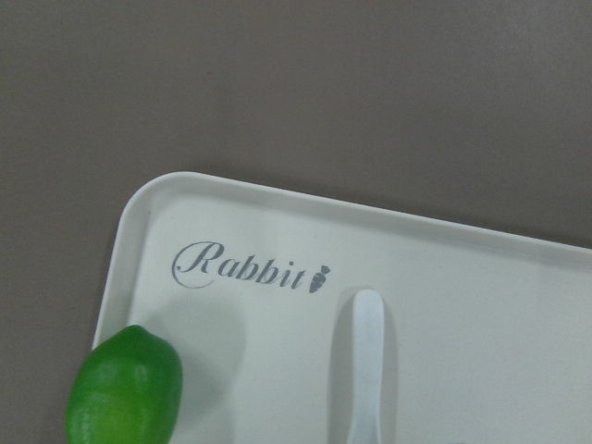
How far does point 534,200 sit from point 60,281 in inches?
10.87

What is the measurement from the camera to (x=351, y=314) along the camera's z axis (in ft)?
0.805

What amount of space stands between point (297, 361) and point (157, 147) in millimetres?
144

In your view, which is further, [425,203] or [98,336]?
[425,203]

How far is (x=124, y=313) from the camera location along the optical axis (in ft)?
0.770

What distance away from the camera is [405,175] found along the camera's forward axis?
25.1cm

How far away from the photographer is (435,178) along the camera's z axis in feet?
0.827

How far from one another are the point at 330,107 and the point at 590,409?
9.26 inches

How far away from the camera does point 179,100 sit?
9.59 inches

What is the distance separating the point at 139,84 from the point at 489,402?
0.271 m

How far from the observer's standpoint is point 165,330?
0.238 m

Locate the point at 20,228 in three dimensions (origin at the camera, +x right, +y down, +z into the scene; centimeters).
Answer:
(-15.2, 0.2, 23.7)

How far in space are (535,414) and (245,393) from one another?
6.66 inches

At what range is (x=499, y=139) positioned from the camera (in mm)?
255

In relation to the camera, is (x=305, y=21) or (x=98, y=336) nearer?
(x=98, y=336)

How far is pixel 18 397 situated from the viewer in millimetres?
234

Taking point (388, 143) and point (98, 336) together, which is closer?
point (98, 336)

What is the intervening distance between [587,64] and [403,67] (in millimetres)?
115

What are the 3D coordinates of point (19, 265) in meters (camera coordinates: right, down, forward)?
(-0.152, 0.023, 0.236)

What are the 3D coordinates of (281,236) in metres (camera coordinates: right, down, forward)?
(-0.008, 0.007, 0.244)

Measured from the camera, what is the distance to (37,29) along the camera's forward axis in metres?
0.240
